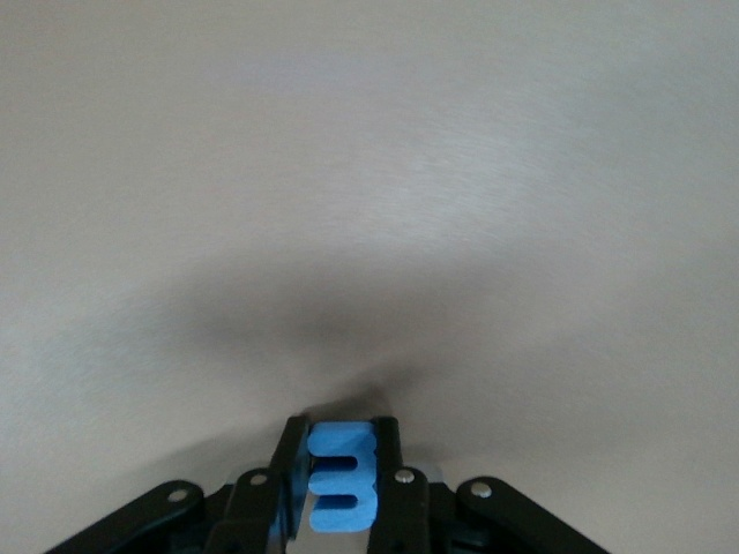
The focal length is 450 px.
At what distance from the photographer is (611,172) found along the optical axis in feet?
0.480

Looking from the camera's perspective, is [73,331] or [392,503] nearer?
[392,503]

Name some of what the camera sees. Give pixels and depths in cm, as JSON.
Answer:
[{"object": "blue letter", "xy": [341, 476], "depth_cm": 14.5}]

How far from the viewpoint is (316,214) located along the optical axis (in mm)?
151

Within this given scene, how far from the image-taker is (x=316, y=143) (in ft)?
0.490

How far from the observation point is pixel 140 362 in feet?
0.515

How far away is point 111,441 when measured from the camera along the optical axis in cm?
15.9

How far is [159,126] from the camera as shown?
0.151m

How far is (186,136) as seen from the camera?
15.1cm

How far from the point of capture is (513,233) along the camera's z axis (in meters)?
0.149

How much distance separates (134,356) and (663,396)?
0.184 meters

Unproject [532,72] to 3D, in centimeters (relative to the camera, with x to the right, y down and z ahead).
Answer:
(5.2, -6.8, 14.5)

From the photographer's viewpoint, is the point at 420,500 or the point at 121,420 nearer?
the point at 420,500

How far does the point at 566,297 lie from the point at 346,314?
74 millimetres

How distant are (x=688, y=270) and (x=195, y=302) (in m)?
0.167

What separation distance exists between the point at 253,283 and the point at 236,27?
86 mm

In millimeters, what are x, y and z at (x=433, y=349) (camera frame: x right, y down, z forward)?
(21, 24, 153)

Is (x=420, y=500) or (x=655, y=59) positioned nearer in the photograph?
(x=420, y=500)
